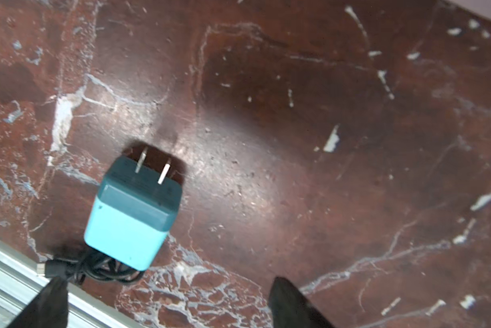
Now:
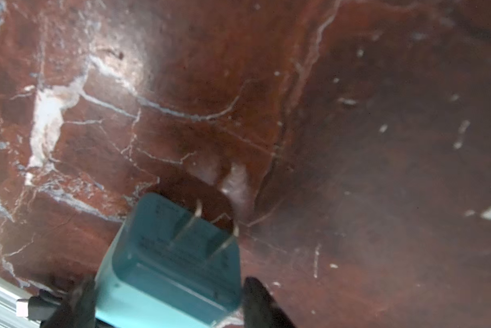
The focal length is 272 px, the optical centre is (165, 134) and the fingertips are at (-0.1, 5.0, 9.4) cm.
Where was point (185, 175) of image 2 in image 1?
[146, 144]
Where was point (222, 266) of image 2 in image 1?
[167, 192]
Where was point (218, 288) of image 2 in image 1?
[161, 201]
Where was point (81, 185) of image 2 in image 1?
[84, 161]
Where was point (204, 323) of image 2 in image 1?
[156, 229]
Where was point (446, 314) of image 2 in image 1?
[338, 236]
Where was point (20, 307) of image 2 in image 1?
[40, 268]
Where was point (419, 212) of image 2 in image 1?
[288, 152]
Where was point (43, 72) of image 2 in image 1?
[61, 86]
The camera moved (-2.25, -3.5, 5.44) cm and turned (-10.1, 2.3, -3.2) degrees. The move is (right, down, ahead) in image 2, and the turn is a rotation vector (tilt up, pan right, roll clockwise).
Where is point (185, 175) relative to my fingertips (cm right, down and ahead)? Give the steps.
In image 1: (146, 144)
Lens distortion: small
Corrected for the turn = (146, 144) rotated by (10.1, -2.3, 3.2) degrees = (136, 94)
Disparity in y = 94 - 175 = -81 px
Pixels from centre = 94 - 134 = -40 px
Depth = (focal length * move down - pixels from centre * move ahead) / disparity = (272 * (-3.5) - (-40) * 5.44) / (-81) = (-952 - (-217.6)) / (-81) = -734.4 / (-81) = 9.1 cm
Right of the camera = (x - centre x) * depth / focal length = (185 - 165) * 9.1 / 272 = 0.7 cm
Down from the camera = (y - centre y) * depth / focal length = (175 - 134) * 9.1 / 272 = 1.4 cm
Offset = (right, down, depth) - fingertips = (0.7, 1.4, 9.1) - (-0.1, 5.0, 9.4) = (0.8, -3.6, -0.3) cm
Would the fingertips close on that exact spot? no
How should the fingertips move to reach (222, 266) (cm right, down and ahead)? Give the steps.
In image 1: (167, 192)
Lens distortion: small
Corrected for the turn = (167, 192) rotated by (10.1, -2.3, 3.2) degrees = (154, 143)
Disparity in y = 143 - 266 = -123 px
Pixels from centre = 143 - 134 = 9 px
Depth = (focal length * move down - pixels from centre * move ahead) / disparity = (272 * (-3.5) - 9 * 5.44) / (-123) = (-952 - 48.96) / (-123) = -1000.96 / (-123) = 8.1 cm
Right of the camera ~ 1.7 cm
Down from the camera ~ 3.7 cm
Offset = (right, down, depth) - fingertips = (1.7, 3.7, 8.1) - (-0.1, 5.0, 9.4) = (1.8, -1.3, -1.3) cm
Would the fingertips close on that exact spot? maybe
